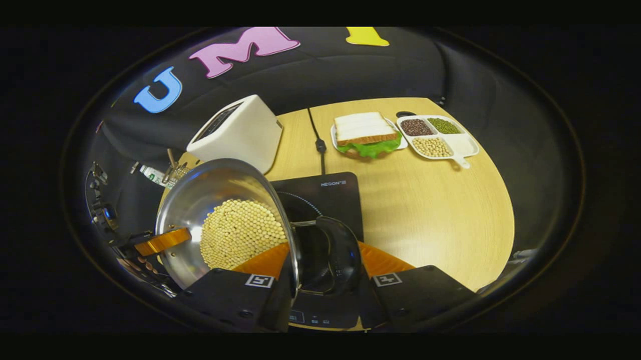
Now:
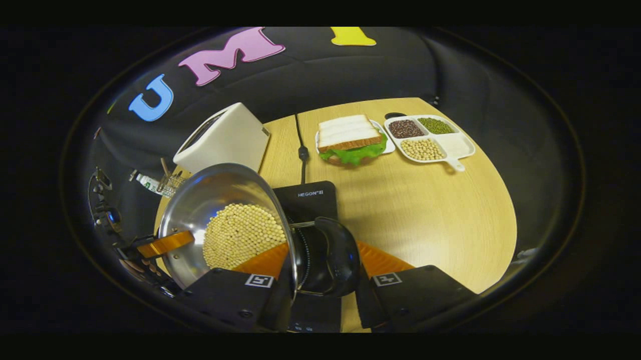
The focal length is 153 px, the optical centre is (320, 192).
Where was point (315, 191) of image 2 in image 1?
[337, 181]
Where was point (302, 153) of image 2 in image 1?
[320, 146]
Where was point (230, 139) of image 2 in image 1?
[247, 130]
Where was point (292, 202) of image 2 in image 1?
[311, 192]
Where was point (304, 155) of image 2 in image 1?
[322, 147]
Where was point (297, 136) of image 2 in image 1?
[312, 130]
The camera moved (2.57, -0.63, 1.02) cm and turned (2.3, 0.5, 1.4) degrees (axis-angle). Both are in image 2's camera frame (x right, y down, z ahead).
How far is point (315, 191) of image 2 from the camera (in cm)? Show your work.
Same point in image 1: (337, 181)
Lens distortion: small
Corrected for the turn = (337, 181) rotated by (-2.3, -0.5, -1.4) degrees = (335, 187)
Parallax in x = 335 - 315 = 20 px
Pixels from centre = 335 - 320 = 15 px
Depth = (focal length × move right - pixels from centre × move ahead) / parallax = (153 × 2.57 - 15 × 1.02) / 20 = (393.21 - 15.3) / 20 = 377.91 / 20 = 18.9 cm
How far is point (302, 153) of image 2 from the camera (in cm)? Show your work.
Same point in image 1: (320, 146)
Lens distortion: too large to triangulate
Depth by eye ≈ 25.5 cm
